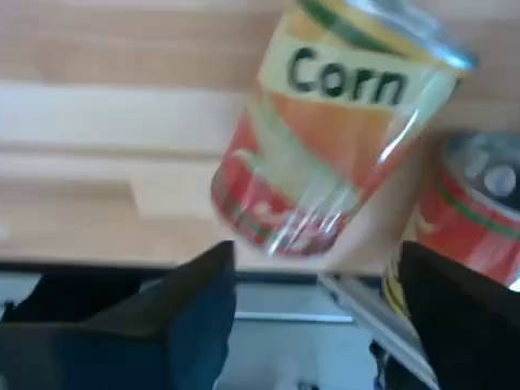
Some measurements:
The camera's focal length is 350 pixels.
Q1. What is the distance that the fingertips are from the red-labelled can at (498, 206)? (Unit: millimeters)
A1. 93 mm

